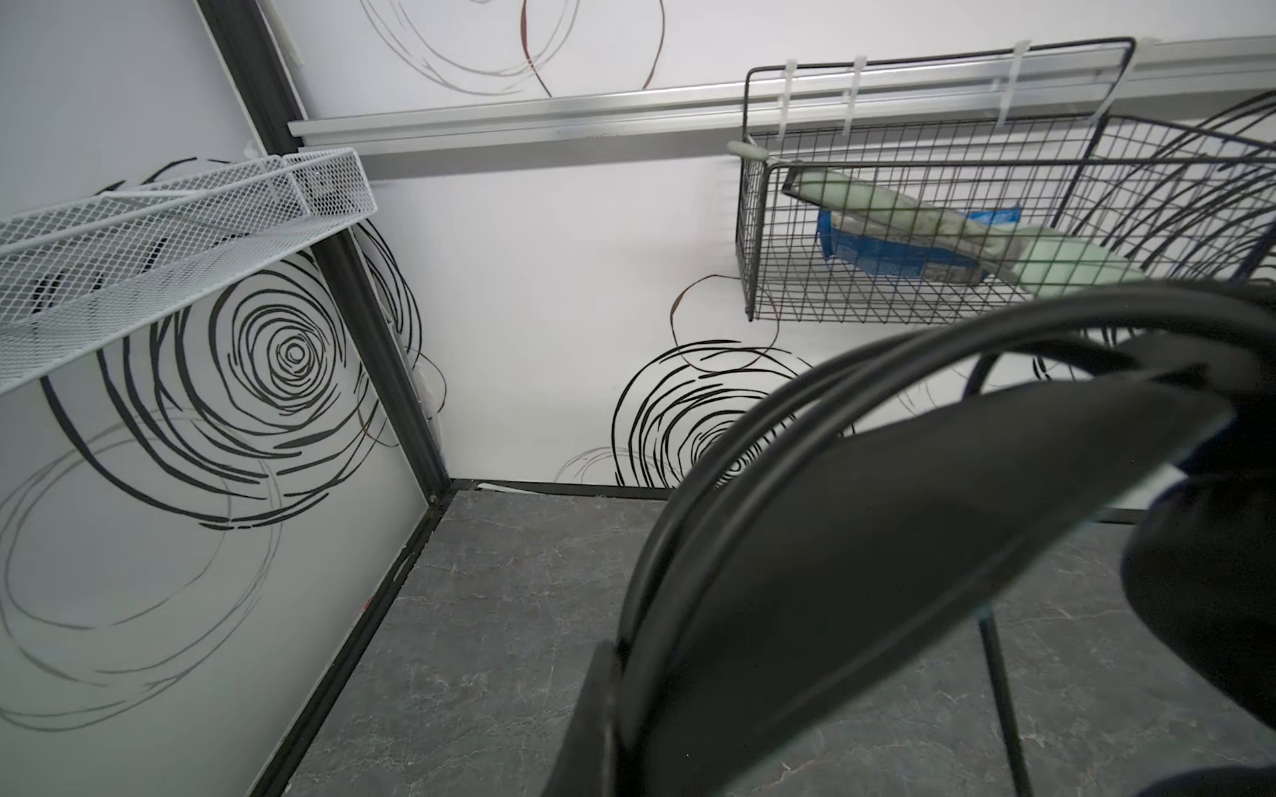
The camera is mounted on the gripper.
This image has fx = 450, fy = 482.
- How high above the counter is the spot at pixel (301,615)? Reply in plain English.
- Relative to the counter, the height of the spot at pixel (301,615) is 3.1 centimeters.
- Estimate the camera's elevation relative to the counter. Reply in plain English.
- The camera is 43.5 centimeters above the counter.
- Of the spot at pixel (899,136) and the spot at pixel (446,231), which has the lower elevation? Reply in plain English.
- Of the spot at pixel (899,136) and the spot at pixel (446,231), the spot at pixel (446,231) is lower.
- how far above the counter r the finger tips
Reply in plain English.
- To bring its tips level with the counter, the hand must descend 34.0 centimeters.
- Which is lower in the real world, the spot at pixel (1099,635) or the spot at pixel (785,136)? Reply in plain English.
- Of the spot at pixel (1099,635) and the spot at pixel (785,136), the spot at pixel (1099,635) is lower.
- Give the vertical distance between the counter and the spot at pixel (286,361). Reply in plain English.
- Relative to the counter, the height of the spot at pixel (286,361) is 23.9 centimeters.
